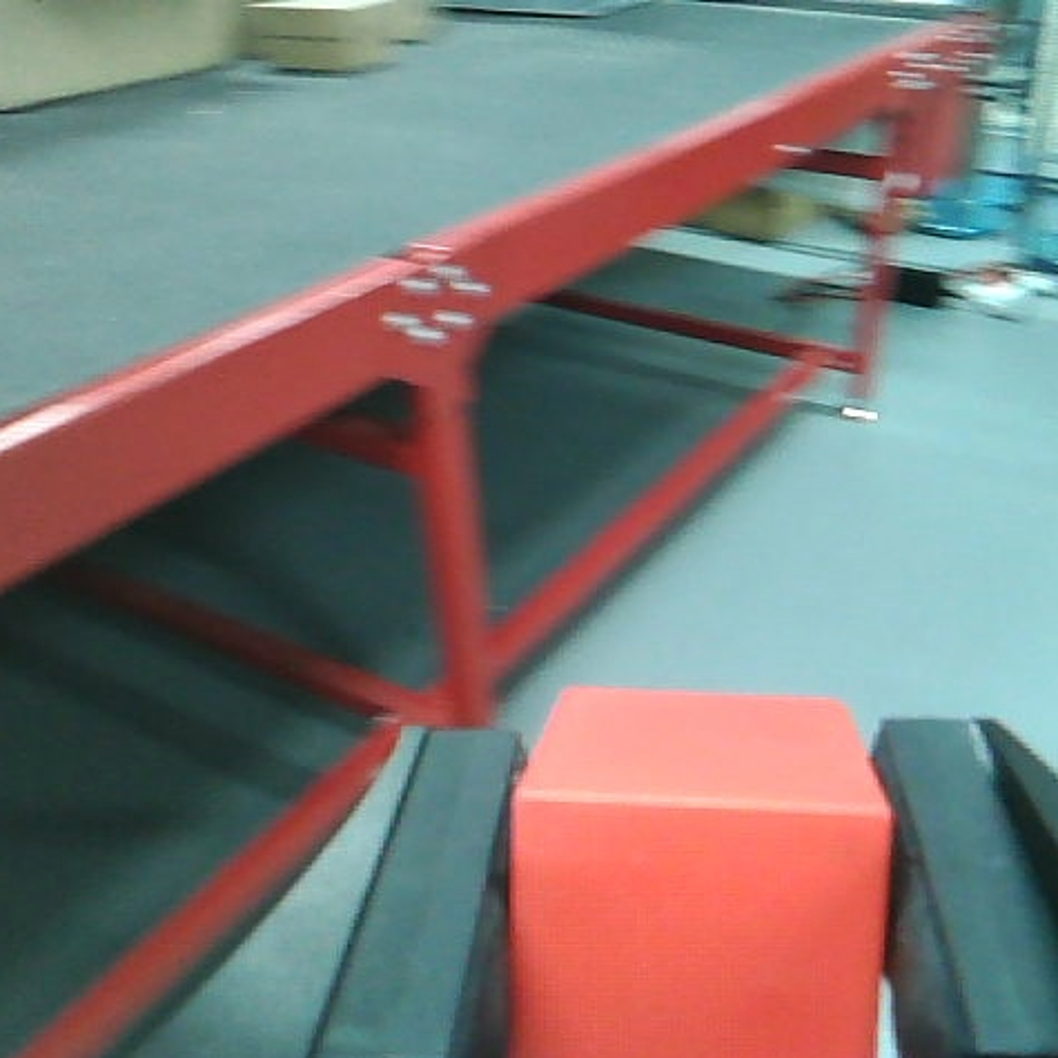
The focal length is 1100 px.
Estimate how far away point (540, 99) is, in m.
1.26
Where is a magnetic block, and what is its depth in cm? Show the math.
Pixel: (702, 834)
Opposite edges: (513, 878), (887, 878)
Size in pixels = 887 - 513 = 374 px
True size ≈ 3.4 cm
Distance = focal length · true size / size in pixels = 1100 · 3.4 / 374 = 10.0 cm
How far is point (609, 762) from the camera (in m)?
0.11
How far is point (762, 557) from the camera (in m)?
2.13
